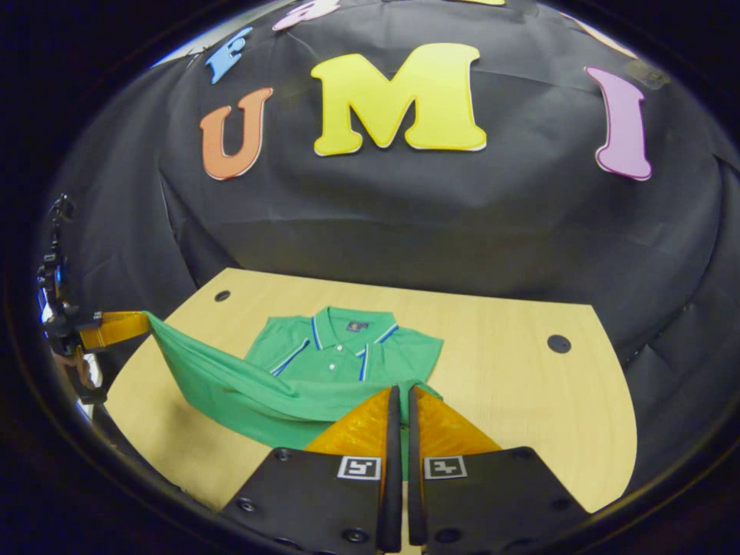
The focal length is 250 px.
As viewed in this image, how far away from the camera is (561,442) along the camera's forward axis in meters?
0.19

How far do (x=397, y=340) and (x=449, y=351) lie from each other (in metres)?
0.10

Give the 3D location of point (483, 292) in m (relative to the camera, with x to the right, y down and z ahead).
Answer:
(0.265, 0.039, 0.534)

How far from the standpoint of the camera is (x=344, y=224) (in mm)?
546

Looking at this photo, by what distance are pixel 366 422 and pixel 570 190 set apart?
510mm

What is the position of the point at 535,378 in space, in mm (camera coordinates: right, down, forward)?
(273, 196, 315)

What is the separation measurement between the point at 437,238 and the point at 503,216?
14.7 cm

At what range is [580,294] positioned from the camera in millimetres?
436

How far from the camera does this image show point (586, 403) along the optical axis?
0.23 metres

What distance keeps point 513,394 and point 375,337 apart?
0.903 ft

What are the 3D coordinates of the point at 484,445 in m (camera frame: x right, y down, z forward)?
(0.042, 0.075, 0.067)

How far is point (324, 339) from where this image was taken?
0.46m

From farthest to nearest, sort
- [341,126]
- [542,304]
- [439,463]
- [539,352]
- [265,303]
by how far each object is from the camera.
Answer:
[265,303]
[542,304]
[341,126]
[539,352]
[439,463]

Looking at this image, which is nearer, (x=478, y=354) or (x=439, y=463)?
(x=439, y=463)

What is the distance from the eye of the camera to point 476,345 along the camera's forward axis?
1.342 ft

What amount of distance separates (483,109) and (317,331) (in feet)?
1.89

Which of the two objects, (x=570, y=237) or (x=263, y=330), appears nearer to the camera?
(x=570, y=237)

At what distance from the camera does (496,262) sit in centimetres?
47.6

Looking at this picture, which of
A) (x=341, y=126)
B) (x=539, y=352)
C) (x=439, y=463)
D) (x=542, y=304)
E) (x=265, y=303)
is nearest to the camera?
(x=439, y=463)

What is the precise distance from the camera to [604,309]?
42.0 centimetres

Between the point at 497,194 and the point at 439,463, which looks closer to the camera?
the point at 439,463

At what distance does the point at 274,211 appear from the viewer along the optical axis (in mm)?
589

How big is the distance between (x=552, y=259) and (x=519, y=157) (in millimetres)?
254
